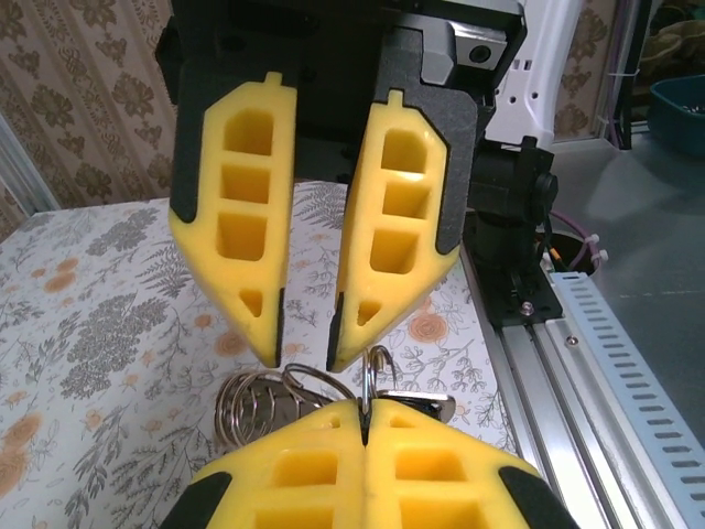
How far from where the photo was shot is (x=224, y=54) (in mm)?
103

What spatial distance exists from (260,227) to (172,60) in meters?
0.07

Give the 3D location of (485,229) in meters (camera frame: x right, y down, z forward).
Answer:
(0.133, -0.037, 0.444)

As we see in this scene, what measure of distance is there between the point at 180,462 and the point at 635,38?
0.78 meters

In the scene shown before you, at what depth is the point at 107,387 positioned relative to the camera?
0.42 m

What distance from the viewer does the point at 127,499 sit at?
0.33 metres

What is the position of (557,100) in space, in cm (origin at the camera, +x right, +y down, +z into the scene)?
(32.8, -26.7, 69.3)

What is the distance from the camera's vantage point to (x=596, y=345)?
39.1 centimetres

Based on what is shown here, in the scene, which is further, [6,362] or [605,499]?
[6,362]

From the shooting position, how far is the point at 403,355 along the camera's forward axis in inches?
16.10

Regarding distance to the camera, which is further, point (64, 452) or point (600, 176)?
point (600, 176)

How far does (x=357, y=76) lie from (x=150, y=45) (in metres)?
0.67

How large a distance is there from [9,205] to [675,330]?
990mm

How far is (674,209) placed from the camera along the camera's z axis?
1.739 feet

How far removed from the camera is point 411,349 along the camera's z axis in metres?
0.41

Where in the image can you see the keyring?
(367, 375)

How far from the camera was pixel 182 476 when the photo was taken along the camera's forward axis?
341 millimetres

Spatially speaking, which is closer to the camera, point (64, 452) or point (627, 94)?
point (64, 452)
